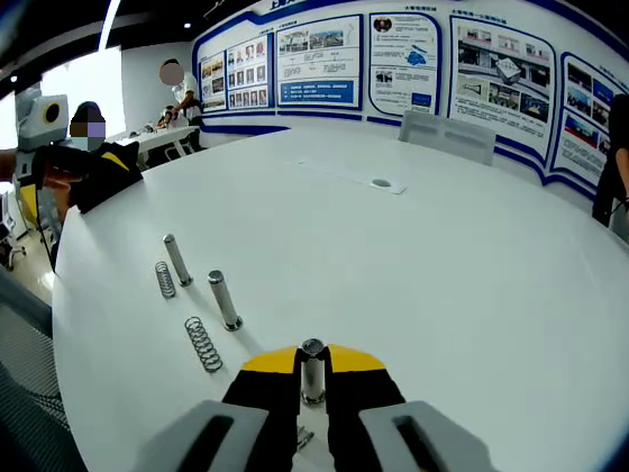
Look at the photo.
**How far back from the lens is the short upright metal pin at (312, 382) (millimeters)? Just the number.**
118

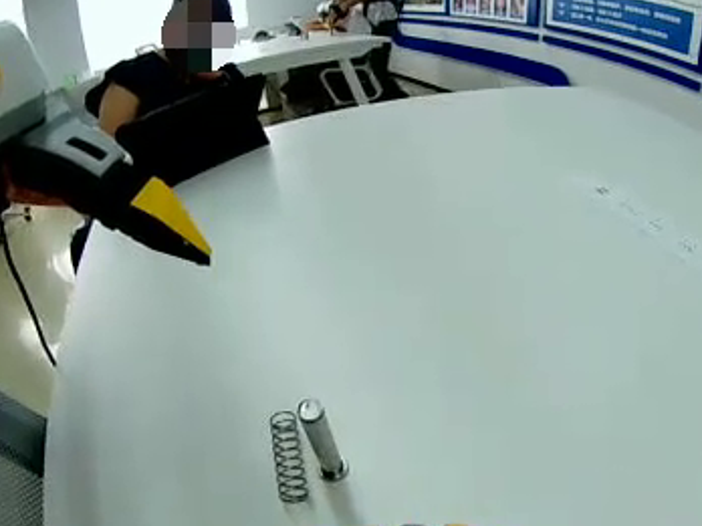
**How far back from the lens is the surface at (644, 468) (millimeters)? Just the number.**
172

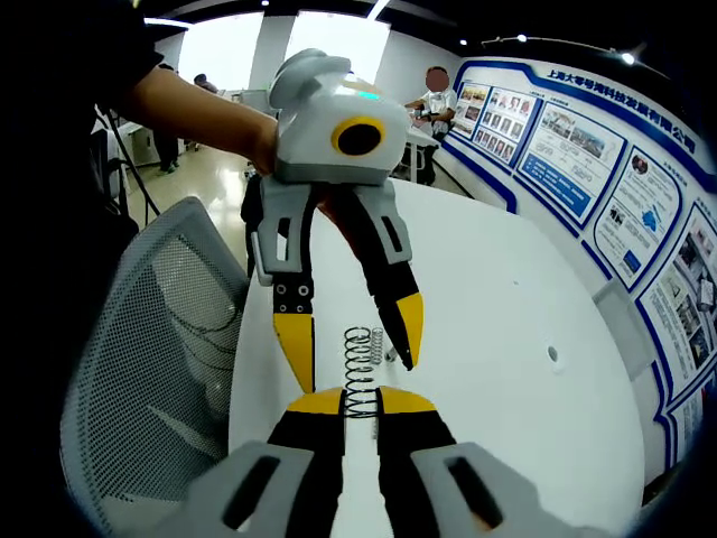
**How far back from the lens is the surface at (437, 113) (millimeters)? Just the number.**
2031

